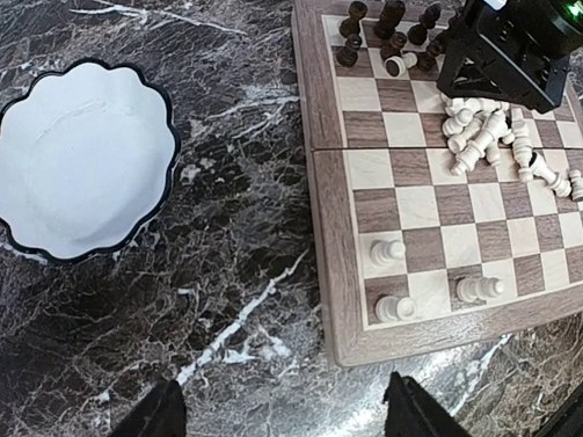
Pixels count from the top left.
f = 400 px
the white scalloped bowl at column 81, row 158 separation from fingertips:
237 mm
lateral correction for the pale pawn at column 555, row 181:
226 mm to the right
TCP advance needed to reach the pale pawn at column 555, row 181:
190 mm
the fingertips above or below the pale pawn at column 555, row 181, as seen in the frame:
Below
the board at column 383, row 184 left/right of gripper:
Right
